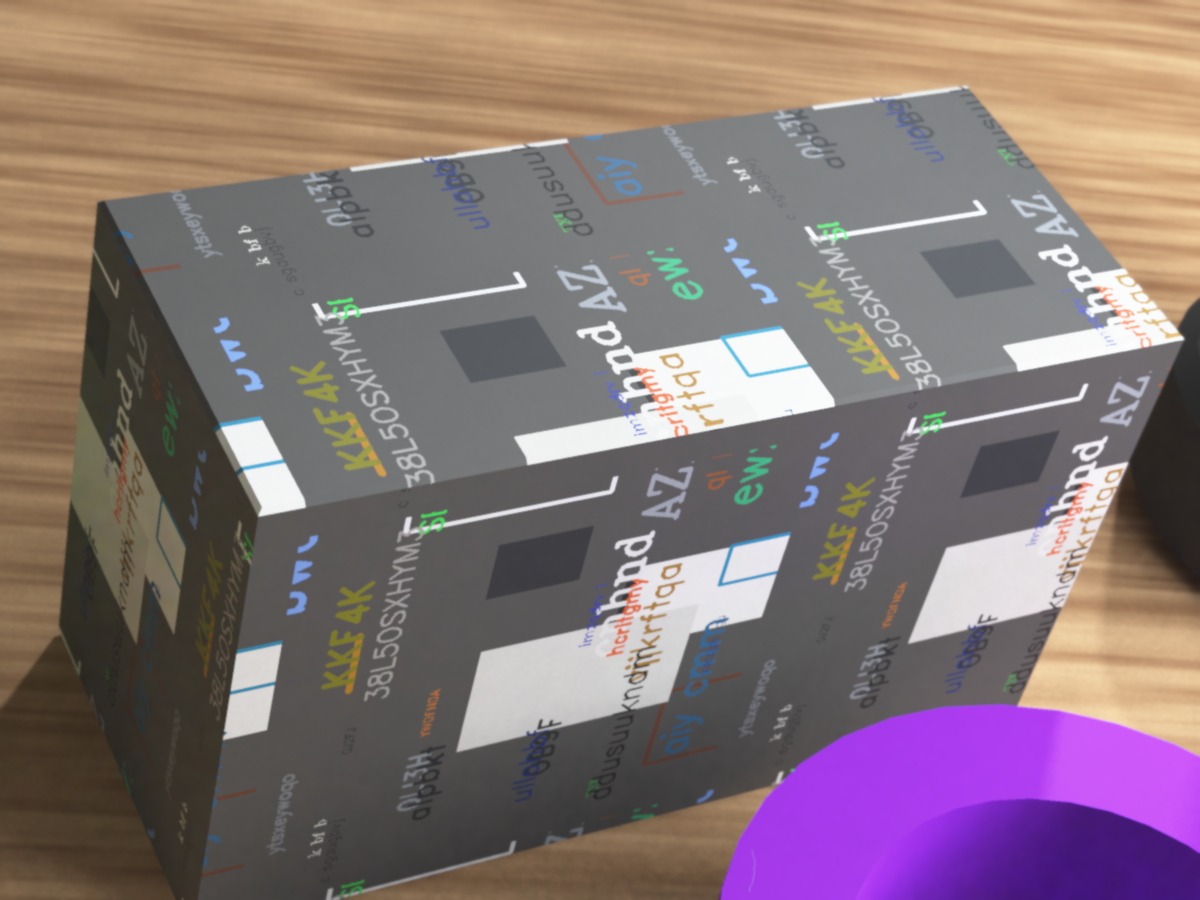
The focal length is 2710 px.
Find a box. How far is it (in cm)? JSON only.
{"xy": [577, 477], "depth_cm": 39.8}
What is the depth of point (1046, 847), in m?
0.440
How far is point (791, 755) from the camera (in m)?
0.481
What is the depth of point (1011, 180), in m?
0.466
